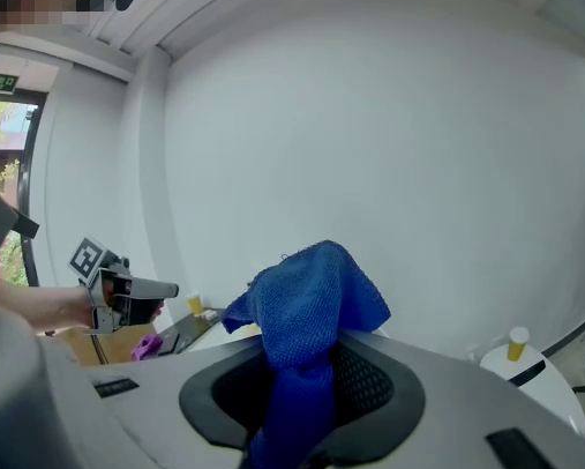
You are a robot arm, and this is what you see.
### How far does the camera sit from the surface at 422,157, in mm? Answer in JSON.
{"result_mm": 761}

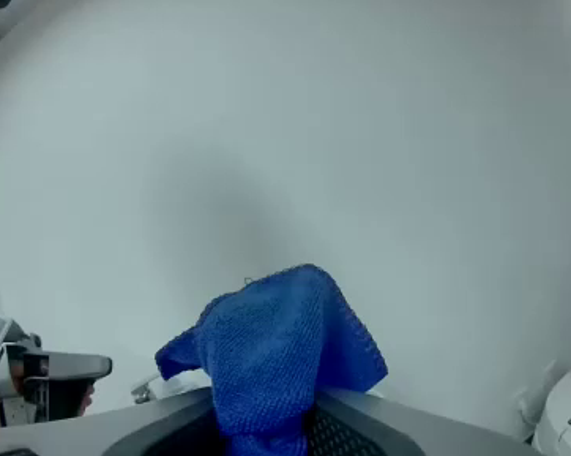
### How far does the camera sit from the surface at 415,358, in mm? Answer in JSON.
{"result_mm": 601}

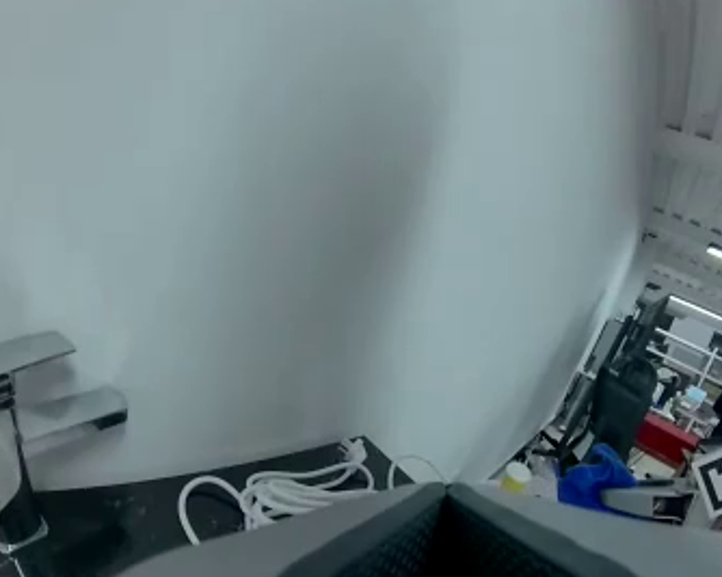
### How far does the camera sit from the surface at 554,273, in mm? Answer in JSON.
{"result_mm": 1456}

